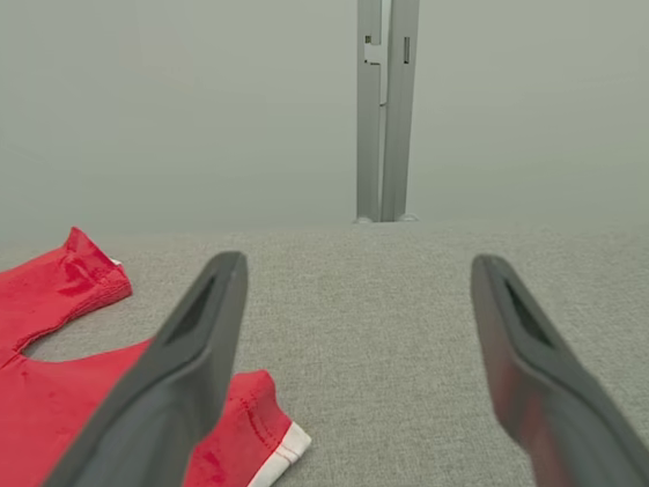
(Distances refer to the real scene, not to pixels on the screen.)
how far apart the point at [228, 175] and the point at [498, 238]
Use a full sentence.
The straight-line distance between the point at [228, 175] and the point at [498, 238] is 0.454 metres.
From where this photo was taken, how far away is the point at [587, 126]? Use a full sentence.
In this image, the depth of the point at [587, 126] is roughly 0.840 metres.
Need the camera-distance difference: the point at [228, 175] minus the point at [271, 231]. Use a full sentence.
From the viewpoint, the point at [228, 175] is farther than the point at [271, 231] by approximately 0.305 metres.
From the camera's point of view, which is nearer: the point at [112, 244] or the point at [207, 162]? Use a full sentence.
Weighing the point at [112, 244] against the point at [207, 162] for camera distance, the nearer is the point at [112, 244].
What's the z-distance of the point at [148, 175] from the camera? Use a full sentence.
By my estimate, the point at [148, 175] is 0.814 metres from the camera.
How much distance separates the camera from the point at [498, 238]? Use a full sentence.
Relative to the camera, the point at [498, 238] sits at a depth of 0.490 metres.
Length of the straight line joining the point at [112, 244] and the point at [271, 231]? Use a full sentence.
The actual distance between the point at [112, 244] and the point at [271, 231] is close to 0.140 metres.
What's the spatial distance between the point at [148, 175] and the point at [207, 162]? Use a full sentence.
The actual distance between the point at [148, 175] and the point at [207, 162] is close to 0.086 metres.
